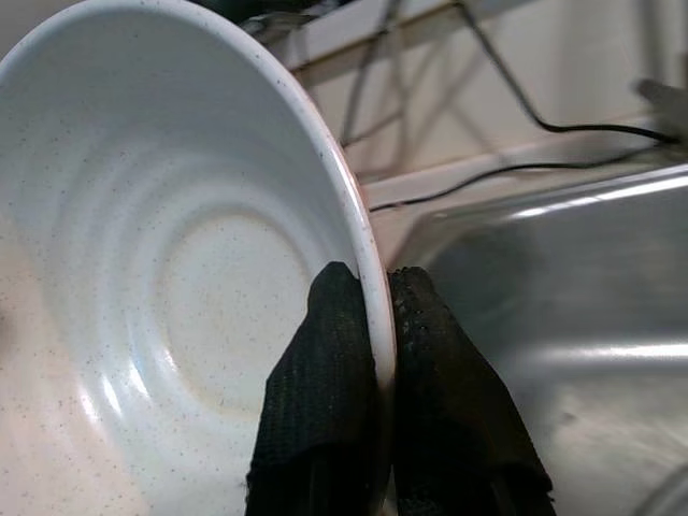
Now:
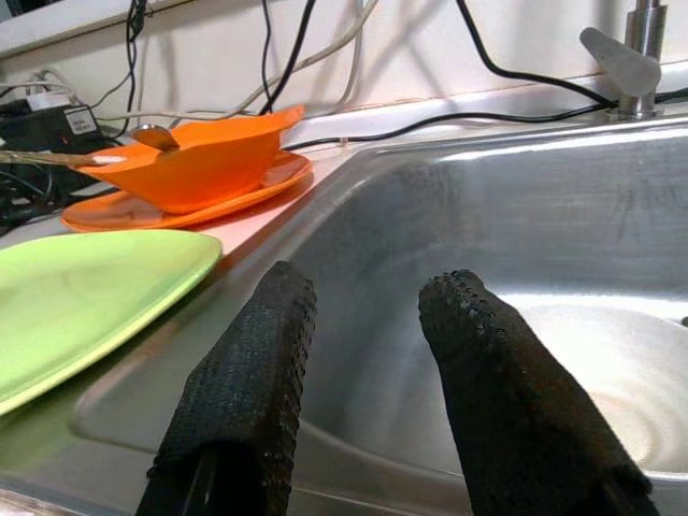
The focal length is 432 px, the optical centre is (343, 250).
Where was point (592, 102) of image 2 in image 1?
[651, 140]
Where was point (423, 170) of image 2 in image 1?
[489, 233]
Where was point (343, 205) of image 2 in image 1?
hidden
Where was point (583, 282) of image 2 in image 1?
[674, 325]
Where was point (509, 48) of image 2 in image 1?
[554, 99]
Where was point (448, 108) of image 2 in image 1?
[499, 160]
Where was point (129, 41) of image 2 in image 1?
hidden
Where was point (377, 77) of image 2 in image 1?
[424, 141]
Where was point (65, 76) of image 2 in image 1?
hidden
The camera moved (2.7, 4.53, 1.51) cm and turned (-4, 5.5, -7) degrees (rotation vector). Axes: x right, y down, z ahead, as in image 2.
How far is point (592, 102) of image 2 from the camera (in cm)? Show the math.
Same point in image 1: (651, 140)
Lens distortion: small
Without the rotation = (651, 140) rotated by (4, -5.5, 7) degrees = (609, 150)
Parallax in y = 150 − 102 = 48 px
Pixels from centre = 150 − 250 = -100 px
Depth = (focal length × move down − pixels from centre × move ahead) ÷ parallax = (432 × 4.53 − (-100) × 1.51) ÷ 48 = (1956.96 − (-151)) ÷ 48 = 2107.96 ÷ 48 = 43.9 cm
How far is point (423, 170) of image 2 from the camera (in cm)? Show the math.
Same point in image 1: (489, 233)
Lens distortion: small
Without the rotation = (489, 233) rotated by (4, -5.5, 7) degrees = (447, 219)
Parallax in y = 219 − 170 = 49 px
Pixels from centre = 219 − 250 = -31 px
Depth = (focal length × move down − pixels from centre × move ahead) ÷ parallax = (432 × 4.53 − (-31) × 1.51) ÷ 49 = (1956.96 − (-46.81)) ÷ 49 = 2003.77 ÷ 49 = 40.9 cm
